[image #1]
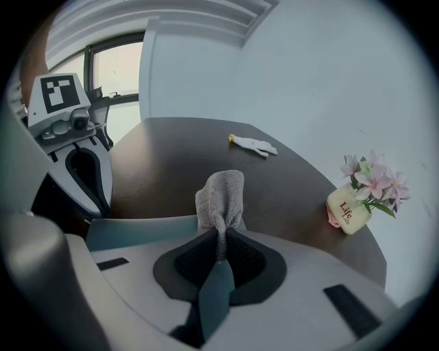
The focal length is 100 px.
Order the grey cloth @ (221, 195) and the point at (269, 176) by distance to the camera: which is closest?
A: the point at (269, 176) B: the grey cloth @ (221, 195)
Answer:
B
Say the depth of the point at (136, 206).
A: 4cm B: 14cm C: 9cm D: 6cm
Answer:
B
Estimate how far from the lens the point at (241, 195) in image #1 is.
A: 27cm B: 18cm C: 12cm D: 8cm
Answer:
C
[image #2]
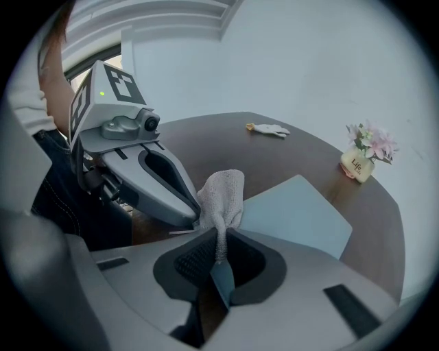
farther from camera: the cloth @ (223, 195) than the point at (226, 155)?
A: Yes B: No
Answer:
B
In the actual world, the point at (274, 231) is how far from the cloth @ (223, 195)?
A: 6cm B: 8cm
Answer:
B
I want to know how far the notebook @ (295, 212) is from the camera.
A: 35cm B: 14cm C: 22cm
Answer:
B
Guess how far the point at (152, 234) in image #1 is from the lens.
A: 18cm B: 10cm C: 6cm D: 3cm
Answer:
B
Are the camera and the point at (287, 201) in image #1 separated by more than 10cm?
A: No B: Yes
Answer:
B
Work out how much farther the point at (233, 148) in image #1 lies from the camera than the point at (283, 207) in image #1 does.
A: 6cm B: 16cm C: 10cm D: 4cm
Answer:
B
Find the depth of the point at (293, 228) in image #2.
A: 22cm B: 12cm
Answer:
B
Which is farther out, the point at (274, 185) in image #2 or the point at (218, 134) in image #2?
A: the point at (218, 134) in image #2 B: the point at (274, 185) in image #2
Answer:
A
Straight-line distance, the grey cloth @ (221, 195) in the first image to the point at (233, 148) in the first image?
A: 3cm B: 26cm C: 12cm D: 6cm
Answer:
B
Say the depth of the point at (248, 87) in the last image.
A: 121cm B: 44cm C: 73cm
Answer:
C
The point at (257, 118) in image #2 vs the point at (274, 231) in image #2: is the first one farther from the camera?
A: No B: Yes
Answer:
B
